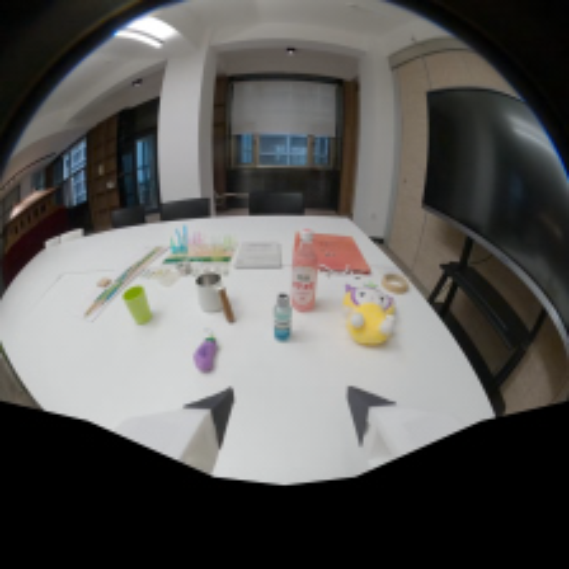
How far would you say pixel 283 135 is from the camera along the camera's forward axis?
13.177 feet

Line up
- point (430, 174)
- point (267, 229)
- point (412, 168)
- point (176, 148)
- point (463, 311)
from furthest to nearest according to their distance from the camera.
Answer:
point (176, 148), point (412, 168), point (463, 311), point (430, 174), point (267, 229)

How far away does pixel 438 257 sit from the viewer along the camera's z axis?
1.834m

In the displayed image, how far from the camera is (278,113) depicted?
3.700 m

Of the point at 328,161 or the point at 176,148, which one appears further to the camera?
the point at 328,161

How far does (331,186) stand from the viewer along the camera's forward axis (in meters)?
4.678

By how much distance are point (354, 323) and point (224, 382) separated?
300mm

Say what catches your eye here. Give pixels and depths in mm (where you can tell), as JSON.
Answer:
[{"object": "orange-red flat sheet", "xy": [334, 252], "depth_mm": 916}, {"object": "metal cup", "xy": [209, 293], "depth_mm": 558}, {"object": "blue label", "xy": [283, 318], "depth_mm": 470}, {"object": "large dark screen", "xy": [499, 171]}, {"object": "pale rectangular tray", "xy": [257, 255], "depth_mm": 871}, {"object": "white cap", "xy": [308, 237], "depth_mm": 502}]

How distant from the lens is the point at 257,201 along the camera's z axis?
1836 millimetres

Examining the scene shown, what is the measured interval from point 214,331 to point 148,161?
18.870ft

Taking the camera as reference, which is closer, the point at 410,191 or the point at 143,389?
the point at 143,389

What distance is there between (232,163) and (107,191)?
11.025 ft

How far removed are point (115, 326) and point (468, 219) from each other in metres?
1.803

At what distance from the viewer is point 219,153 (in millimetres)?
3885

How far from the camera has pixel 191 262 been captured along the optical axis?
84.2cm

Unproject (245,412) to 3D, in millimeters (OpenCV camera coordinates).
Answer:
(-71, 230, 351)

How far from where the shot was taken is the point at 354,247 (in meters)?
0.971

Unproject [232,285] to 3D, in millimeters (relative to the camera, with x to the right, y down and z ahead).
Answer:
(-170, -1, 711)
